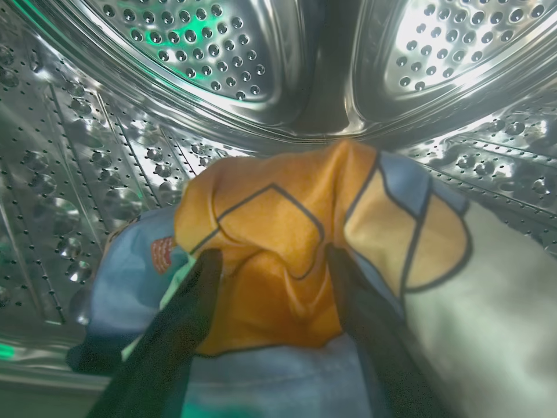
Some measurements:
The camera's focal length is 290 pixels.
How far is the point at x=330, y=37 located from the washing machine at x=190, y=51?
about 10.9 centimetres
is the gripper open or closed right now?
it looks open, with a clear gap between its two fingers.
what depth is the washing machine at x=190, y=51 at
about 22.0 centimetres
Find the distance between the point at x=181, y=51 and the camera.
about 22.0 centimetres
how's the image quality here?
a bit soft and hazy
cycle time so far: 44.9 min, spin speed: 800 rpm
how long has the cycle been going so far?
it's been going for 44.9 min.
How far does the camera sit from the point at x=330, y=37?
about 20.1 centimetres
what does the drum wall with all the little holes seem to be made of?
it looks like shiny metal.
